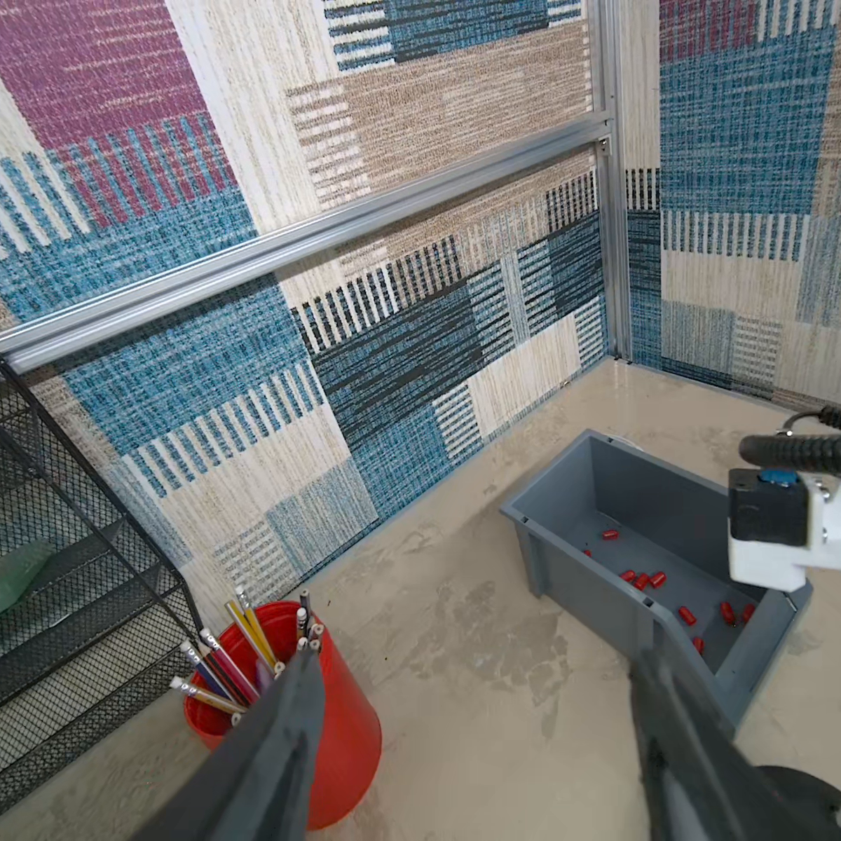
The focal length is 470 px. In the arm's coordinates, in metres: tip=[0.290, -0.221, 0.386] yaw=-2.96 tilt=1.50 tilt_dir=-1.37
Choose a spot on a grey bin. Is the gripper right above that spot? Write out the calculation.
Grey bin: pixel (565, 568)
Spot straight below the gripper: below the picture
Error right in the picture ≈ 0.019 m
Error up in the picture ≈ 0.267 m
Picture right, in the arm's axes = (cos(yaw), sin(yaw)) = (cos(-2.96), sin(-2.96)) = (-0.984, -0.181)
Picture up, in the arm's axes = (-sin(yaw), cos(yaw)) = (0.181, -0.984)
Move = error right × picture right + error up × picture up = 0.019 × (-0.984, -0.181) + 0.267 × (0.181, -0.984) = (0.030, -0.266) m
Goal = tip + move = (0.290, -0.221) + (0.030, -0.266) = (0.320, -0.487) m
Length of the move = √(0.030² + (-0.266)²) = 0.268 m
Lined up (within 0.02 m)? 0.268 ≥ 0.02, so no
